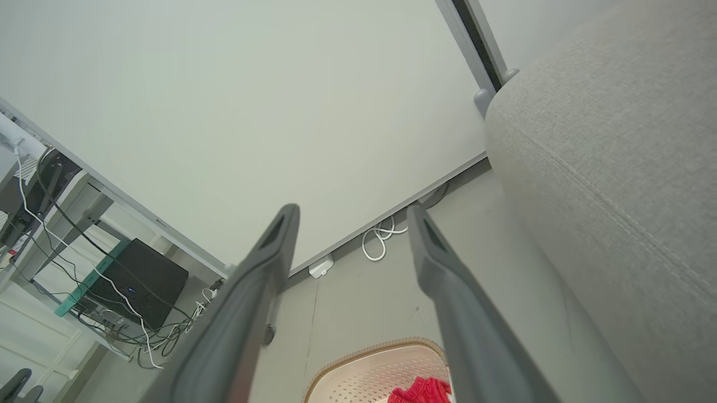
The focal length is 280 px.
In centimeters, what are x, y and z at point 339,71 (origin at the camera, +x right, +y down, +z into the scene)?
(-3.8, -29.6, 63.2)

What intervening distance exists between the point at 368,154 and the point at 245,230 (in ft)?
1.54

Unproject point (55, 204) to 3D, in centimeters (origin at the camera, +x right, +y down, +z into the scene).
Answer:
(-94.2, 1.7, 81.1)

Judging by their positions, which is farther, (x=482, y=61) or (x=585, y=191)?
(x=482, y=61)

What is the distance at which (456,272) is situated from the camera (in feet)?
0.24

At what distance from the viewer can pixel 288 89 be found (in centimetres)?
64.9

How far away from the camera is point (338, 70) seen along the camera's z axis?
63.1 centimetres

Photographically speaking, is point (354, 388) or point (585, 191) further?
point (354, 388)

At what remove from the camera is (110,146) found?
2.312ft

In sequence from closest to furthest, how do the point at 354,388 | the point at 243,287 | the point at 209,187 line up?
the point at 243,287, the point at 354,388, the point at 209,187

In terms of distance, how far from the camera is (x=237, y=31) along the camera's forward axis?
1.900ft

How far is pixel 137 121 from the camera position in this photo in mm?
673

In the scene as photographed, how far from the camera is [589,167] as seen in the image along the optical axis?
9.08 inches

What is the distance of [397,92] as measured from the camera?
66.1 centimetres

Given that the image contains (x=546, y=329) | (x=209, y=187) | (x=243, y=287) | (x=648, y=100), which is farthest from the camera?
(x=209, y=187)

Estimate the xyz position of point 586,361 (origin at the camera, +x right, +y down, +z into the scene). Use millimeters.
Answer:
(348, 247, 393)

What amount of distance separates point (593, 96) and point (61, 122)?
3.526ft

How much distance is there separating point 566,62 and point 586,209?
8.34 inches

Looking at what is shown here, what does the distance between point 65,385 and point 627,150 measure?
291.2 centimetres

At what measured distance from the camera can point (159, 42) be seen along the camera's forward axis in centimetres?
58.2

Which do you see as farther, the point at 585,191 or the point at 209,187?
the point at 209,187

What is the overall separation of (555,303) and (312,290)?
71.7 centimetres

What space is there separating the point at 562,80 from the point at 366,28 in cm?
42.2
